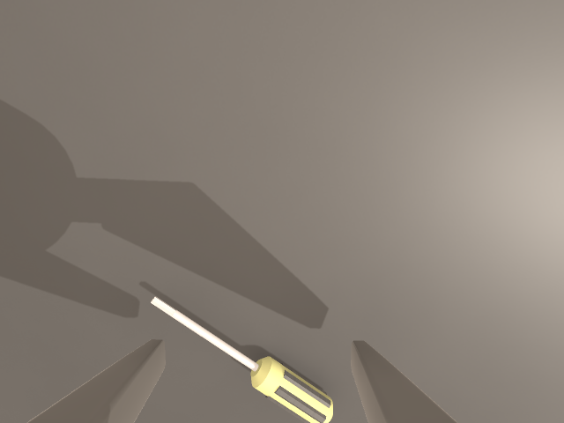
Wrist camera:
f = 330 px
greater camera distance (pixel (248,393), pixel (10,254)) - Pixel (248,393).
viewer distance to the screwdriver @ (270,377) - 136 mm.
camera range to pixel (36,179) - 122 mm.
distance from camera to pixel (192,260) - 131 mm.
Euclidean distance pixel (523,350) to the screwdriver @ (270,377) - 106 mm.
